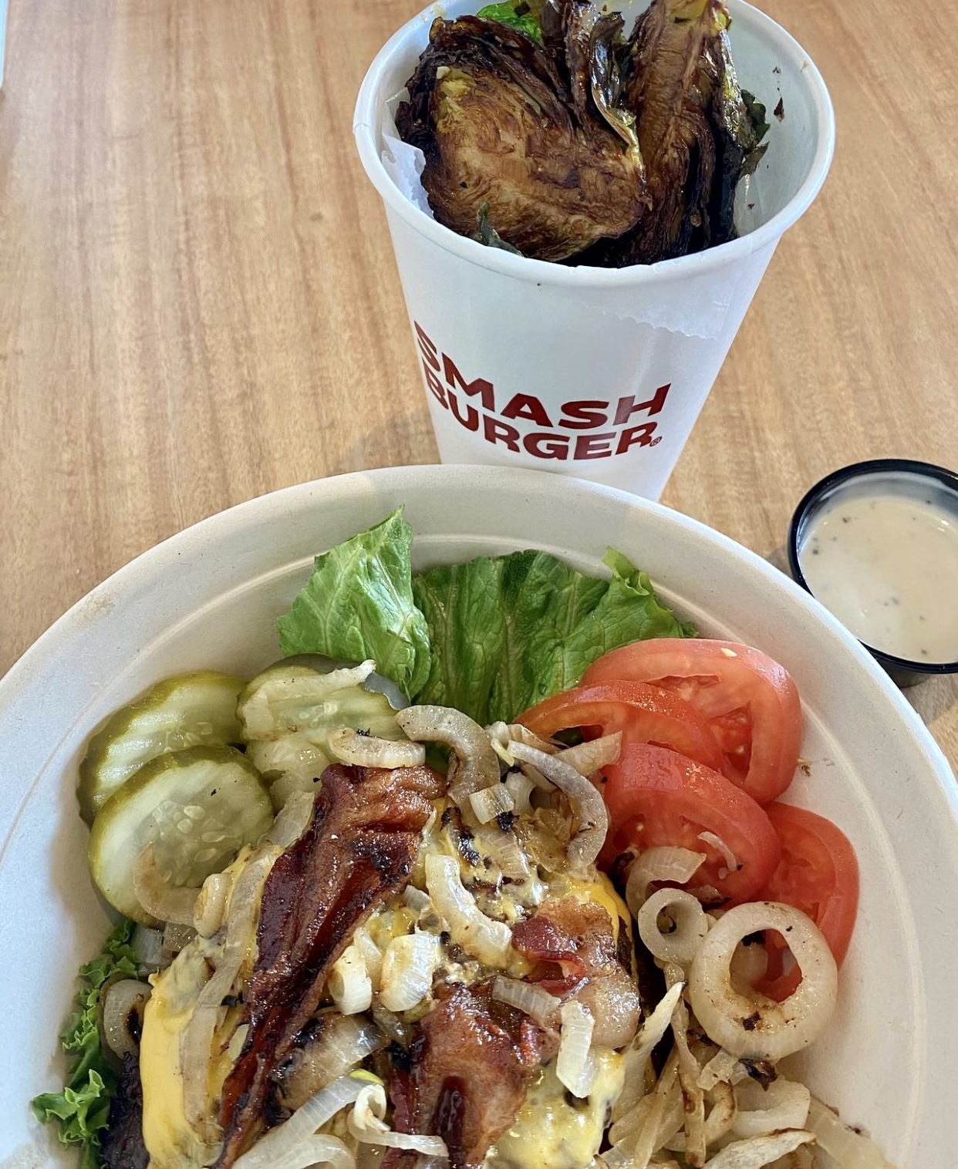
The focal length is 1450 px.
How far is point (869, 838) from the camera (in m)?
0.32
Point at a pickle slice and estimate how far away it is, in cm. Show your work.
Position in the image: (177, 822)
Edge pixels: (92, 876), (256, 770)
Size in pixels = sqrt((256 - 92)^2 + (876 - 770)^2) = 195 px
True size ≈ 4.5 cm
Depth = focal length * true size / size in pixels = 1450 * 4.5 / 195 = 33.5 cm
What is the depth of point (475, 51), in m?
0.31
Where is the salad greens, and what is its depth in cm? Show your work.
Position in the image: (471, 620)
Edge pixels: (289, 613), (693, 634)
Size in pixels = sqrt((693 - 289)^2 + (634 - 613)^2) = 405 px
True size ≈ 9.9 cm
Depth = focal length * true size / size in pixels = 1450 * 9.9 / 405 = 35.4 cm
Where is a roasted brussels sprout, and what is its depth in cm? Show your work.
Position in the image: (518, 140)
Edge pixels: (430, 35), (612, 236)
Size in pixels = sqrt((612 - 430)^2 + (236 - 35)^2) = 271 px
True size ≈ 5.8 cm
Depth = focal length * true size / size in pixels = 1450 * 5.8 / 271 = 31.0 cm
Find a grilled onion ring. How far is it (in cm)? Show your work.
Position in the image: (758, 1010)
Edge pixels: (754, 1058), (772, 901)
Size in pixels = sqrt((772 - 754)^2 + (1058 - 901)^2) = 158 px
True size ≈ 3.4 cm
Depth = focal length * true size / size in pixels = 1450 * 3.4 / 158 = 31.2 cm
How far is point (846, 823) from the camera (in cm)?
32.3
